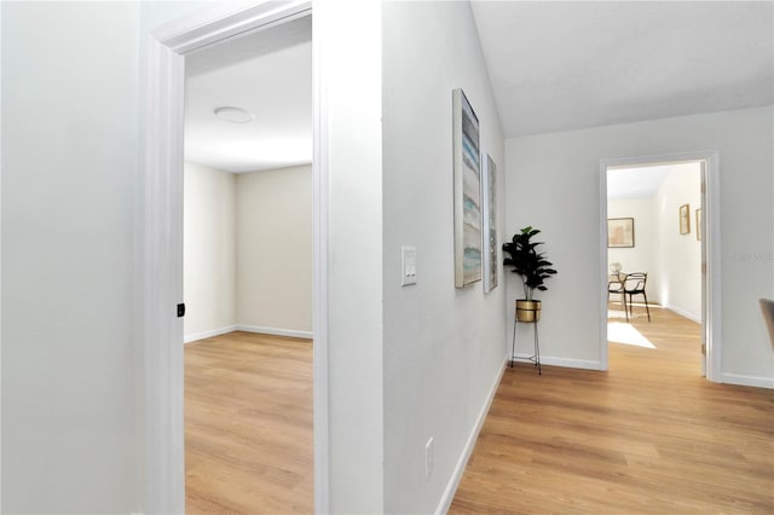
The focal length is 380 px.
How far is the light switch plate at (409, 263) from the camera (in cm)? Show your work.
Opposite edges: (408, 245), (409, 285)
Physical span: about 12.5 cm
Span in the image = sqrt((409 - 408)^2 + (285 - 245)^2) = 40 px
Depth = focal length * physical span / span in the image = 380 * 12.5 / 40 = 118.8 cm
